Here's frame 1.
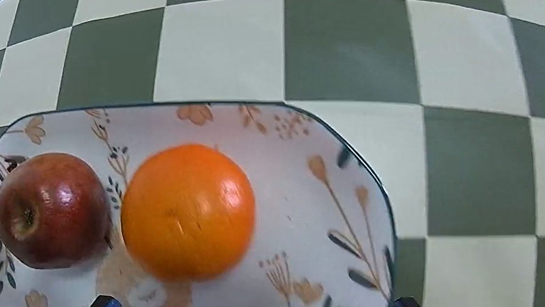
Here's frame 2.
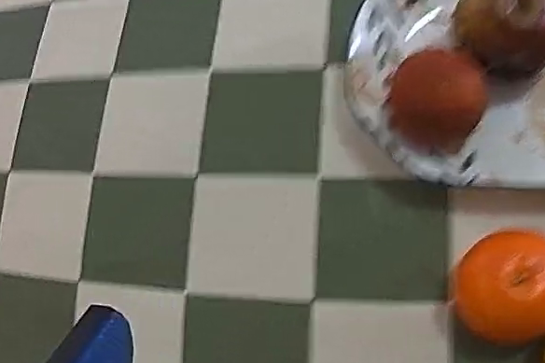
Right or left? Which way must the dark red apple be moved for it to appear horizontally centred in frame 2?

Left.

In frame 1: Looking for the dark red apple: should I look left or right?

Left.

